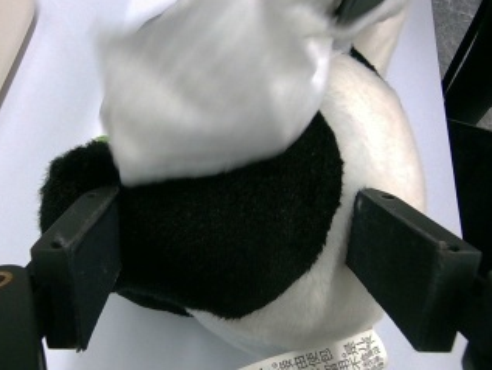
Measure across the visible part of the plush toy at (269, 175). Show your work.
Real size ~ 11.4 cm
Edges: (48, 175), (421, 175)
Apparent size = 421 - 48 = 373 px
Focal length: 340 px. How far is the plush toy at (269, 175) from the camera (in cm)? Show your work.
Depth = focal length * real size / apparent size = 340 * 11.4 / 373 = 10.4 cm
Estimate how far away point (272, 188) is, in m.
0.111
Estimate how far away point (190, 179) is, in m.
0.114
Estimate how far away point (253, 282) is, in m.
0.110
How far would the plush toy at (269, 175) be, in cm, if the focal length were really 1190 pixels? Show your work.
Depth = focal length * real size / apparent size = 1190 * 11.4 / 373 = 36.4 cm
